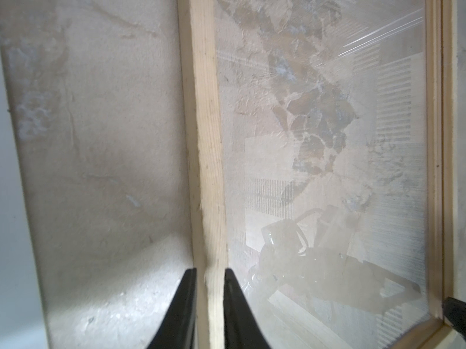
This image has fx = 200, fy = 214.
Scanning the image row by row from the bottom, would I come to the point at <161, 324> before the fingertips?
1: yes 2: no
1: yes
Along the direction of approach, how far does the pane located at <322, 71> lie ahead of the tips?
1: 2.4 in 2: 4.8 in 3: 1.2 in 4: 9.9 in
2: 4.8 in
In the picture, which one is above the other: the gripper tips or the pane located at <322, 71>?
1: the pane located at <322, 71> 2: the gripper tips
1: the pane located at <322, 71>
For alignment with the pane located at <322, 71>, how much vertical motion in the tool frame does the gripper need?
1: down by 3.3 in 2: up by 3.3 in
2: up by 3.3 in
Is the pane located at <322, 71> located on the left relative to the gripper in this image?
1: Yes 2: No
2: No
